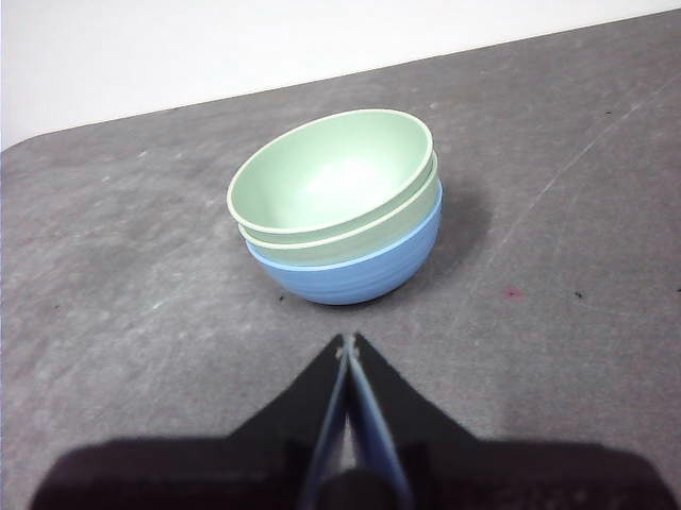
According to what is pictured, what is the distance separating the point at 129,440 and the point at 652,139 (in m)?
0.44

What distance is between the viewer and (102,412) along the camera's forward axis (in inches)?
11.88

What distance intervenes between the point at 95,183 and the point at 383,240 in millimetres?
531

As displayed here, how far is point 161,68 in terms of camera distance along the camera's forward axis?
79.3 centimetres

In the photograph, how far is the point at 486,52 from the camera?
2.144ft

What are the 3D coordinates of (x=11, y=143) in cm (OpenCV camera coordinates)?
(-66.9, -21.8, 95.2)

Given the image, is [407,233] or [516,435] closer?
[516,435]

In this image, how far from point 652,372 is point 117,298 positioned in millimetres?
382

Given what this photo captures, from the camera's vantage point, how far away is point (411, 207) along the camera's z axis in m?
0.27

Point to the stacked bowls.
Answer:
[337,211]

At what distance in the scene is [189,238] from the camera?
457 mm

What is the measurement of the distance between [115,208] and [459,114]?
404 millimetres

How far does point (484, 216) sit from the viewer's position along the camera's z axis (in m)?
0.37

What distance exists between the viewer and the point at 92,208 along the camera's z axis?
57.6 centimetres

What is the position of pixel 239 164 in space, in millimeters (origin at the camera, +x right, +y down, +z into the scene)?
(-130, -107, 573)

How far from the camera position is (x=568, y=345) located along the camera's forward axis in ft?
0.84

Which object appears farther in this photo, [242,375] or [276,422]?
[242,375]

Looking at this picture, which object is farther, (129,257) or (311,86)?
(311,86)
